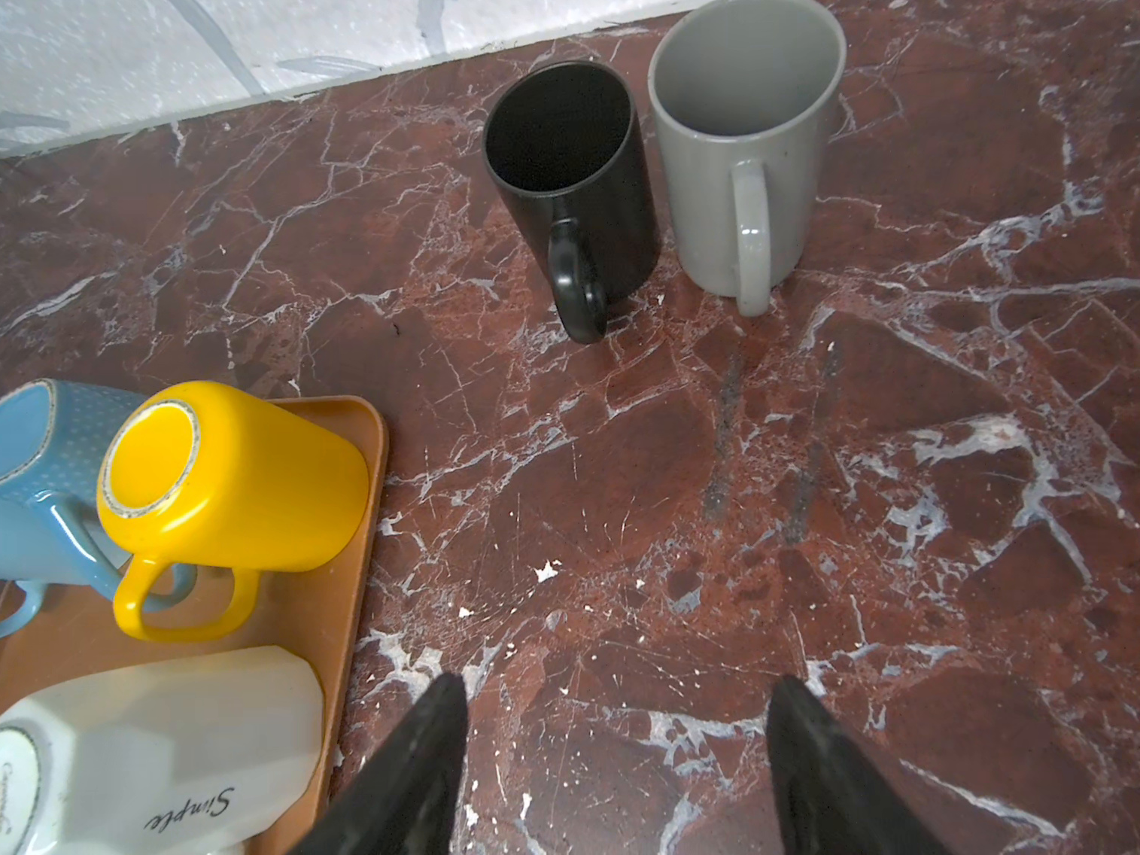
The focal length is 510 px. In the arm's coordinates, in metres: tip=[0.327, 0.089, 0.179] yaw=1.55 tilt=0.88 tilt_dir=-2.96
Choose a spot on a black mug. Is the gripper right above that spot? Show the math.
Black mug: pixel (560, 135)
Where the gripper would land: (687, 657)
Offset right in the image ≈ -0.047 m
Offset up in the image ≈ 0.255 m
Image right, in the arm's axes = (cos(yaw), sin(yaw)) = (cos(1.55), sin(1.55)) = (0.021, 1.000)
Image up, in the arm's axes = (-sin(yaw), cos(yaw)) = (-1.000, 0.021)
Move = offset right · image right + offset up · image up = -0.047 · (0.021, 1.000) + 0.255 · (-1.000, 0.021) = (-0.256, -0.042) m
Target = tip + move = (0.327, 0.089) + (-0.256, -0.042) = (0.071, 0.047) m
Distance to move = √((-0.256)² + (-0.042)²) = 0.259 m
Lined up (within 0.02 m)? 0.259 ≥ 0.02, so no
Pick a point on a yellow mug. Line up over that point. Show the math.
Yellow mug: pixel (234, 486)
Where the gripper would land: (687, 657)
Offset right in the image ≈ -0.190 m
Offset up in the image ≈ 0.070 m
Image right, in the arm's axes = (cos(yaw), sin(yaw)) = (cos(1.55), sin(1.55)) = (0.021, 1.000)
Image up, in the arm's axes = (-sin(yaw), cos(yaw)) = (-1.000, 0.021)
Move = offset right · image right + offset up · image up = -0.190 · (0.021, 1.000) + 0.070 · (-1.000, 0.021) = (-0.074, -0.189) m
Target = tip + move = (0.327, 0.089) + (-0.074, -0.189) = (0.253, -0.100) m
Distance to move = √((-0.074)² + (-0.189)²) = 0.203 m
Lined up before moving (within 0.02 m)? 0.203 ≥ 0.02, so no
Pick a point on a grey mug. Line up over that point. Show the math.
Grey mug: pixel (746, 69)
Where the gripper would land: (687, 657)
Offset right in the image ≈ 0.055 m
Offset up in the image ≈ 0.248 m
Image right, in the arm's axes = (cos(yaw), sin(yaw)) = (cos(1.55), sin(1.55)) = (0.021, 1.000)
Image up, in the arm's axes = (-sin(yaw), cos(yaw)) = (-1.000, 0.021)
Move = offset right · image right + offset up · image up = 0.055 · (0.021, 1.000) + 0.248 · (-1.000, 0.021) = (-0.247, 0.060) m
Target = tip + move = (0.327, 0.089) + (-0.247, 0.060) = (0.080, 0.149) m
Distance to move = √((-0.247)² + 0.060²) = 0.254 m
Lined up before moving (within 0.02 m)? 0.254 ≥ 0.02, so no
